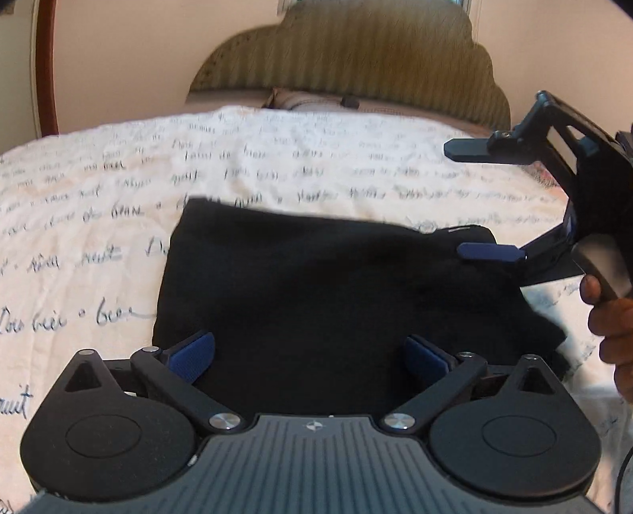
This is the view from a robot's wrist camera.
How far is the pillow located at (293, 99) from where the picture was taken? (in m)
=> Approximately 1.103 metres.
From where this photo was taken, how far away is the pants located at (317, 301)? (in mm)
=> Approximately 175 millimetres.
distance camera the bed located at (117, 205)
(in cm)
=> Approximately 25.4 centimetres.
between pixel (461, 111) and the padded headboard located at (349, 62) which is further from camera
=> Pixel (461, 111).
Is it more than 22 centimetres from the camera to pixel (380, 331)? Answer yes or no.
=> No.
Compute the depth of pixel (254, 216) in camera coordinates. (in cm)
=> Approximately 22.6 centimetres.
